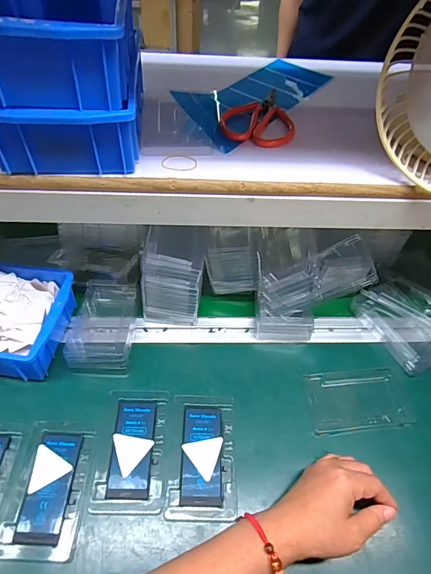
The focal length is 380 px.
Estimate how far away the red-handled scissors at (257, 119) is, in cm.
44.3
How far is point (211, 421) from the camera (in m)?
0.414
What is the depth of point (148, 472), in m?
0.414
